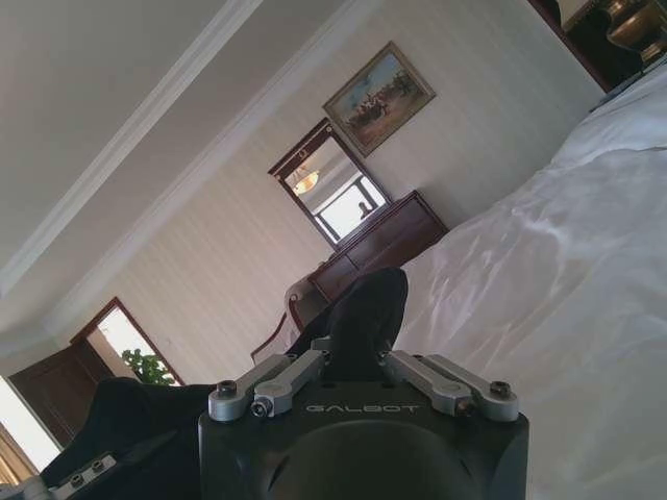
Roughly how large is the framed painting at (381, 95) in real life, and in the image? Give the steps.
Actual size ~ 79.3 cm
Edge pixels: (342, 131), (414, 67)
Size in the image = sqrt((414 - 342)**2 + (131 - 67)**2) = 96 px
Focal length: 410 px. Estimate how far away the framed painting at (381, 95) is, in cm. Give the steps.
Depth = focal length * actual size / size in the image = 410 * 79.3 / 96 = 338.7 cm
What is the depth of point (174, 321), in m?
4.373
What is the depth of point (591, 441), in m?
0.315
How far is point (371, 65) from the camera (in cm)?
348.9
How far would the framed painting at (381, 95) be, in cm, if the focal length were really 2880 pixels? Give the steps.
Depth = focal length * actual size / size in the image = 2880 * 79.3 / 96 = 2379.0 cm
